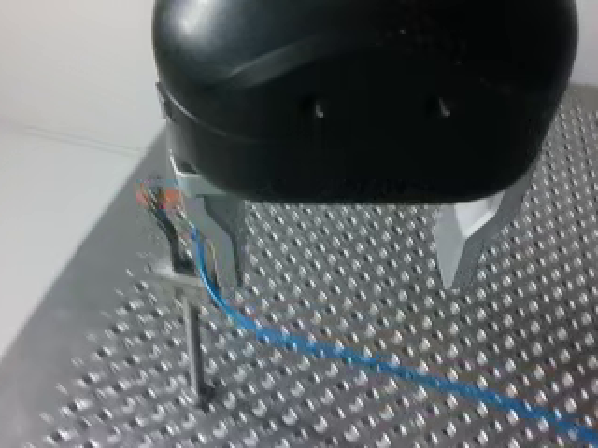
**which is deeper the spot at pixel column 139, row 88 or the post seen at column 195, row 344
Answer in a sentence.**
Of the spot at pixel column 139, row 88 and the post seen at column 195, row 344, the camera is farther from the spot at pixel column 139, row 88.

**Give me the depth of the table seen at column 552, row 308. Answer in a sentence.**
The depth at the table seen at column 552, row 308 is 0.443 metres.

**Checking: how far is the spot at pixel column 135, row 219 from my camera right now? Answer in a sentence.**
In camera coordinates, the spot at pixel column 135, row 219 has a depth of 0.473 metres.

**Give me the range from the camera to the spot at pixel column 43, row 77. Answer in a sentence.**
The estimated depth of the spot at pixel column 43, row 77 from the camera is 1.495 metres.

